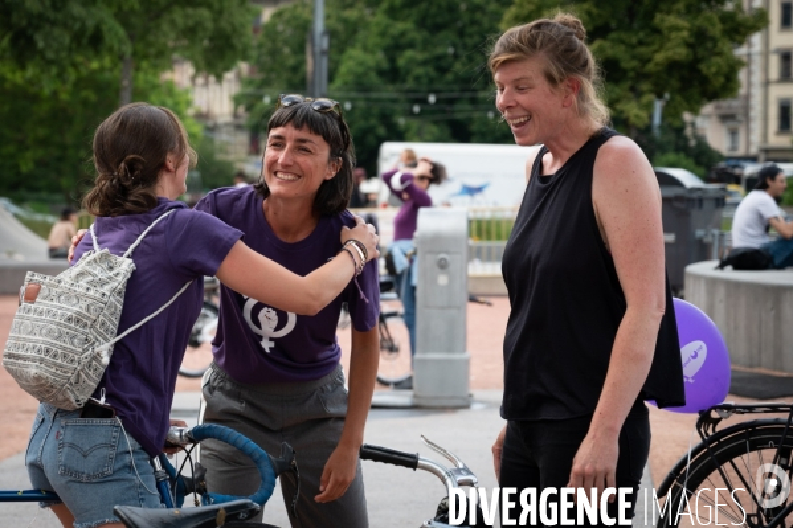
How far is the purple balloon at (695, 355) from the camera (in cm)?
383.6
